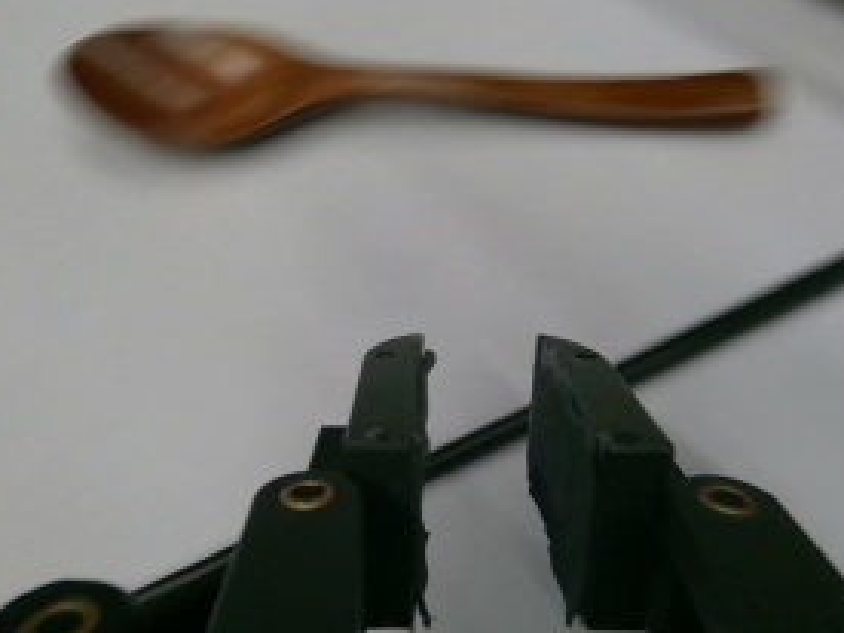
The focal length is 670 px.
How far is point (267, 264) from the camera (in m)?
0.162
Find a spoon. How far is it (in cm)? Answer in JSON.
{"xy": [203, 87], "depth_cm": 17.2}
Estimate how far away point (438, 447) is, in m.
0.137
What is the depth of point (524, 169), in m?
0.165
